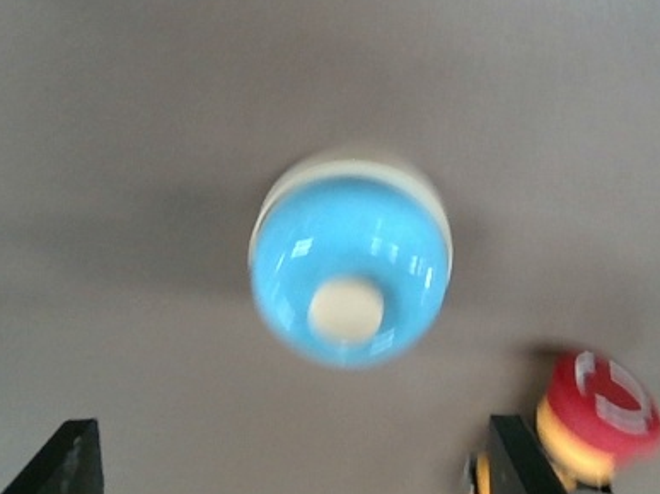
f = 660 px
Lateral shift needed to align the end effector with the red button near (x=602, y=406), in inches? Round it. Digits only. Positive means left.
-4
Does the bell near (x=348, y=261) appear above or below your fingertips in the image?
above
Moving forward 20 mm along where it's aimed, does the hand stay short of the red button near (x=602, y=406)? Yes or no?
yes
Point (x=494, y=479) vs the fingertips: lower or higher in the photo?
lower
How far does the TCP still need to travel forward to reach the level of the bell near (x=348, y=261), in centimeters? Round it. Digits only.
2
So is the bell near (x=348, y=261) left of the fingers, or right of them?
right
